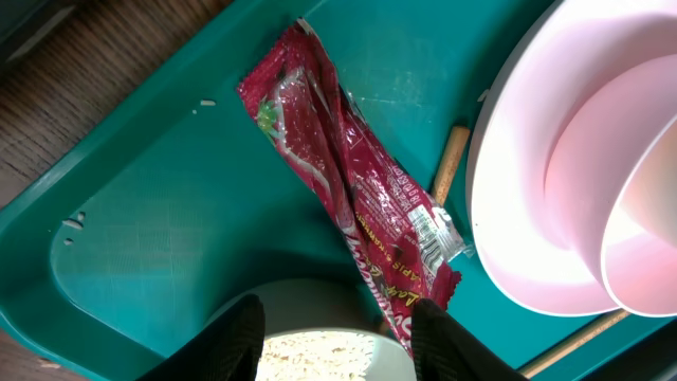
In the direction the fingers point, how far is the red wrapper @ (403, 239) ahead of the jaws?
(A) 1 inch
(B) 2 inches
B
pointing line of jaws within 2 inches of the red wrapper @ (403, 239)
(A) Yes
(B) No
A
